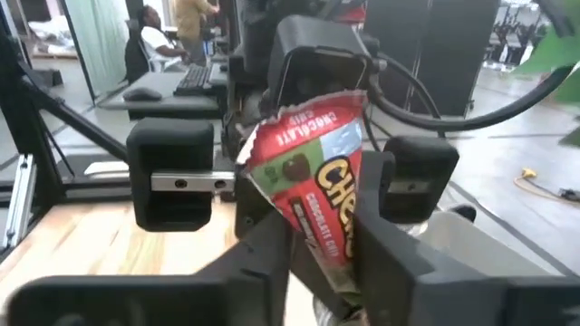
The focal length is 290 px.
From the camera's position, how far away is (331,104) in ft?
0.314

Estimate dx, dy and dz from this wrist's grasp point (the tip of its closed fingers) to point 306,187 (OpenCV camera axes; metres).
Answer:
(-0.006, -0.011, -0.016)

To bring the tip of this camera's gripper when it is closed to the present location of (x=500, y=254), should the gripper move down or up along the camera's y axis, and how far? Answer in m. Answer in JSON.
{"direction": "down", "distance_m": 0.107}

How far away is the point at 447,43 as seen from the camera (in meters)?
3.694

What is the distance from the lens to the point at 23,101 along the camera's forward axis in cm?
46.1

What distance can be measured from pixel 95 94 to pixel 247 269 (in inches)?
181.45

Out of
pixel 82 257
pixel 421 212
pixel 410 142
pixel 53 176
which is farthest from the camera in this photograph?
pixel 53 176

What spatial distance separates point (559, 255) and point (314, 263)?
2451mm

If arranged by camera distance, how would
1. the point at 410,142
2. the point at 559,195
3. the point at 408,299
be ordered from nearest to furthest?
the point at 408,299
the point at 410,142
the point at 559,195

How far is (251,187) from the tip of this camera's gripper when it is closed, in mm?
48

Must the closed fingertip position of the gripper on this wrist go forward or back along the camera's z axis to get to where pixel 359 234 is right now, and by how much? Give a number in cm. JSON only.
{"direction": "back", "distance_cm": 2.0}

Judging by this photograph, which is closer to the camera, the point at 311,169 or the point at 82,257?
the point at 311,169

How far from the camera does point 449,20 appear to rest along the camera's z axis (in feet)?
11.786

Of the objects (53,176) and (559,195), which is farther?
(559,195)

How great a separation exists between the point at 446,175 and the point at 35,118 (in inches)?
23.95

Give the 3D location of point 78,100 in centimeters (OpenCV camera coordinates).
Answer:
(-268.4, -81.7, 367.3)

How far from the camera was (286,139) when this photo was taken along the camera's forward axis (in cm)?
9.2

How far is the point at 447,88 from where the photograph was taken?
390.6cm

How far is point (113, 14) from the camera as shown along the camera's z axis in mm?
4139

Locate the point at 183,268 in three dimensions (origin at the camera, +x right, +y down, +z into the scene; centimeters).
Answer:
(-16.1, 15.5, 43.8)

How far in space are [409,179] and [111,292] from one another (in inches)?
7.06

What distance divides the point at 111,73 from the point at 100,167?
421.7 centimetres

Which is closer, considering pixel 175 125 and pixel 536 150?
pixel 175 125

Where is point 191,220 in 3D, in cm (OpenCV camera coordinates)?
(-5.6, 3.1, 16.6)

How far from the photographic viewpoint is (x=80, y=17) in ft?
11.598

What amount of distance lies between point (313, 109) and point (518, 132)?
4643 mm

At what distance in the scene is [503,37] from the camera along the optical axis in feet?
13.944
